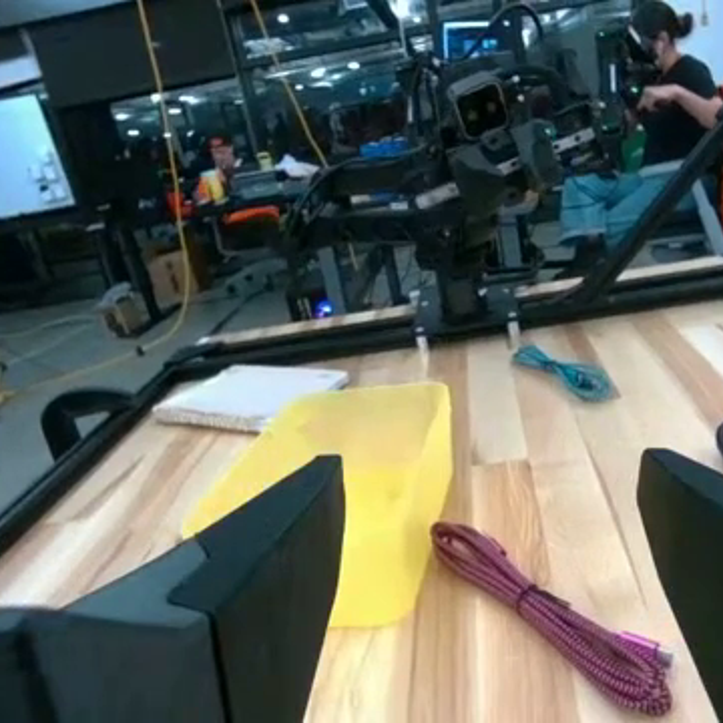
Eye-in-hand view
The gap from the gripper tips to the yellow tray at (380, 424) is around 39.8 cm.
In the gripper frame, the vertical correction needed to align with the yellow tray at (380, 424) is 15.8 cm down.
